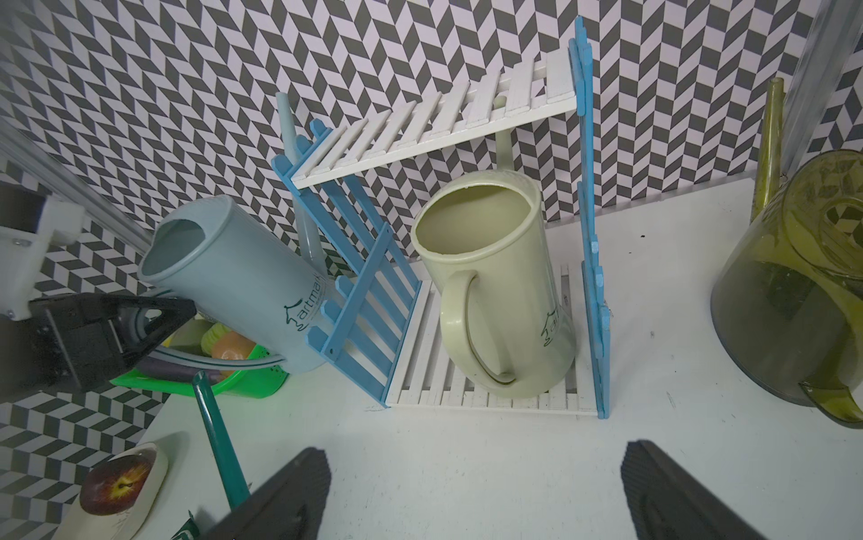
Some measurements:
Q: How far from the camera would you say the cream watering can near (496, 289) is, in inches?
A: That's 9.3 inches.
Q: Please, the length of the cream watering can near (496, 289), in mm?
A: I'd put the cream watering can near (496, 289) at 230 millimetres.
